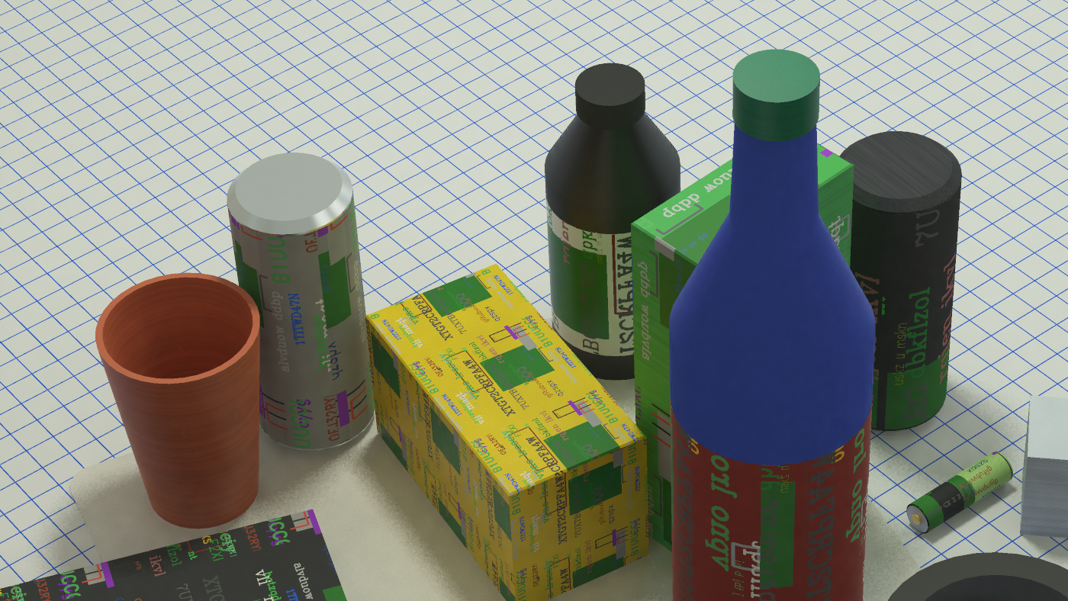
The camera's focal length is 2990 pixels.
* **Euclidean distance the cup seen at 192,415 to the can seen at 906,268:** 0.30 metres.
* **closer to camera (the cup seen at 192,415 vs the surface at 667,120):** The cup seen at 192,415.
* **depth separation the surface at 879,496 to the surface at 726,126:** 0.20 metres.
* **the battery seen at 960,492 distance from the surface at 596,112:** 0.22 metres.
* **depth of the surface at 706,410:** 1.09 metres.
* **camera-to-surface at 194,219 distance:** 1.45 metres.
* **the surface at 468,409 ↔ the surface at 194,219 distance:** 0.27 metres.
